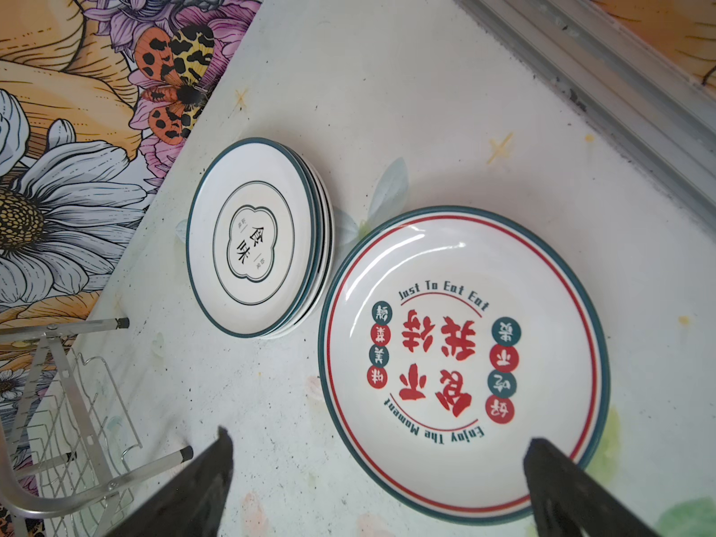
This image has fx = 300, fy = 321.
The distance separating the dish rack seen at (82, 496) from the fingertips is 39 cm.
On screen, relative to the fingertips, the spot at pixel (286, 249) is higher.
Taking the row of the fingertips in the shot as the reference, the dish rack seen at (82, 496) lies below it.
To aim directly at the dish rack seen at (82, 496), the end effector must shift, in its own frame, down.
